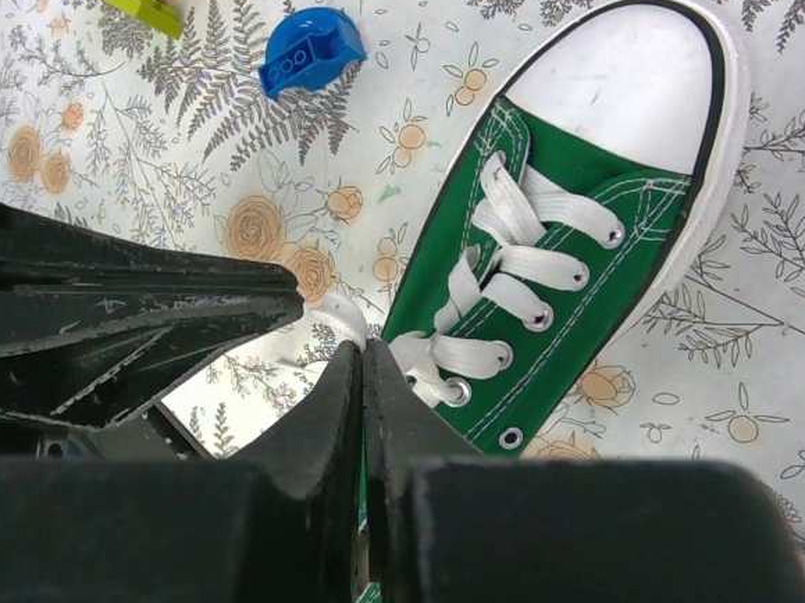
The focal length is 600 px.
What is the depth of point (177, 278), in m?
0.166
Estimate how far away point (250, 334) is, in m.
0.184
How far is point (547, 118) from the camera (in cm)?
20.3
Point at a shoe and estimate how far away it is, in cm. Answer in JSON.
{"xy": [580, 202], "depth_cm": 18.4}
